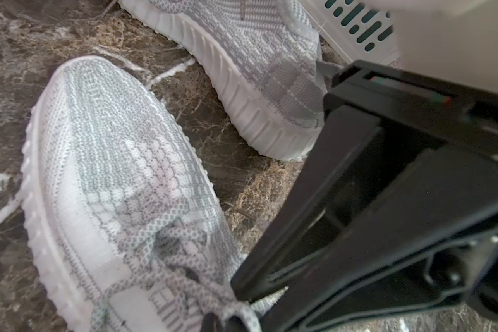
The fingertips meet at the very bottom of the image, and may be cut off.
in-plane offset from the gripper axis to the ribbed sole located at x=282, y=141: 4.2 cm to the right, then 2.6 cm up
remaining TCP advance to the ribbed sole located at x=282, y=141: 11.4 cm
